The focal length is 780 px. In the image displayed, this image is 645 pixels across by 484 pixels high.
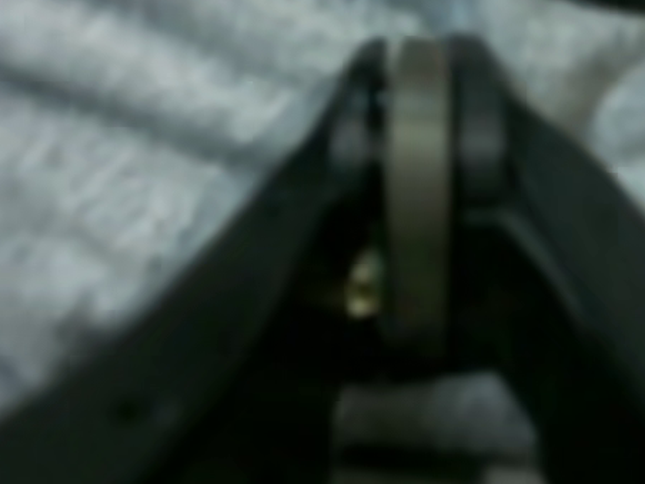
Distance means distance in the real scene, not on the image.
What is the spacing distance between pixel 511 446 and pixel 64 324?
61 mm

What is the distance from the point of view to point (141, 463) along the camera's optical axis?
5.8cm

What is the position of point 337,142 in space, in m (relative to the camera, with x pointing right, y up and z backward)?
(0.002, 0.012, -0.094)

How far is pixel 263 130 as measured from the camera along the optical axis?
4.32 inches

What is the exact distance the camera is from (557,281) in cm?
7.3

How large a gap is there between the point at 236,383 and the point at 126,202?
0.181 feet

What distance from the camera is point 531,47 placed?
10.6cm

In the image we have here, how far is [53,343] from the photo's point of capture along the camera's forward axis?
0.113 metres

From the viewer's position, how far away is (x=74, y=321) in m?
0.112

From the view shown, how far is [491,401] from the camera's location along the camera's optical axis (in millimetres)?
104

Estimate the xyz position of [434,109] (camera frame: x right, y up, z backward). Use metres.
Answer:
(0.013, 0.016, -0.091)

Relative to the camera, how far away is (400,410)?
0.350 ft

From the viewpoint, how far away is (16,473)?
58 mm

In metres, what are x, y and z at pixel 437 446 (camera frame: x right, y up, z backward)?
(0.016, -0.027, -0.106)
